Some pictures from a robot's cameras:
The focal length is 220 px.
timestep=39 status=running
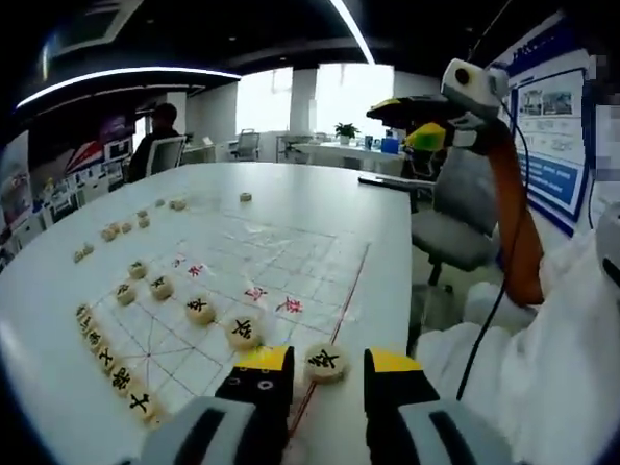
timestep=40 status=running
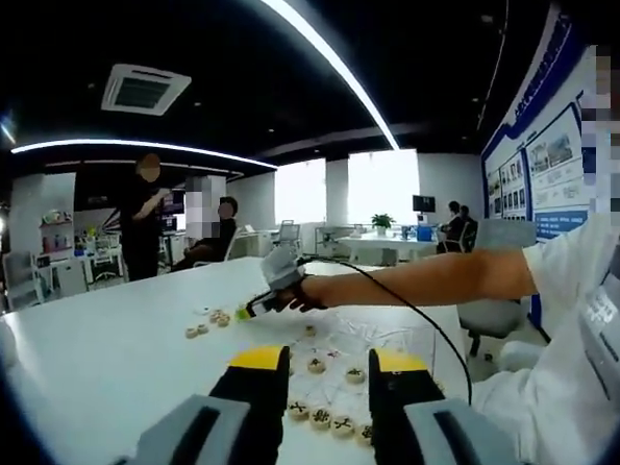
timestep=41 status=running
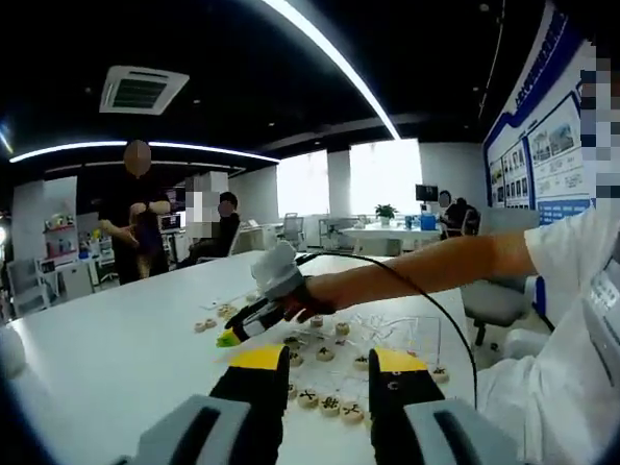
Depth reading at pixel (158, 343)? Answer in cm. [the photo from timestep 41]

32.5

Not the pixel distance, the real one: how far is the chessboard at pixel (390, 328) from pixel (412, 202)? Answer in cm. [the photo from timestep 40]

454.5

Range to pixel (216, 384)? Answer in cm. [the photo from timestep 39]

11.0

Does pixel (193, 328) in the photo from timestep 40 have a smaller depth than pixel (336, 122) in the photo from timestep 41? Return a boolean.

true

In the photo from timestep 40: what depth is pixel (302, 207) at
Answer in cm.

572.5

